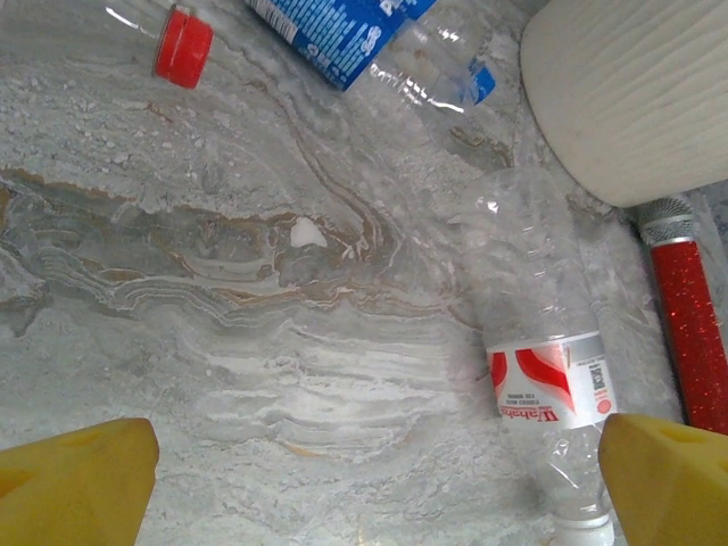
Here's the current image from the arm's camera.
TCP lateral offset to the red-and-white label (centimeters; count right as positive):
9.8
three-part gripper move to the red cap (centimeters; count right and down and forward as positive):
-8.1, -8.0, 14.2
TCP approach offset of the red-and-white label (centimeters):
12.7
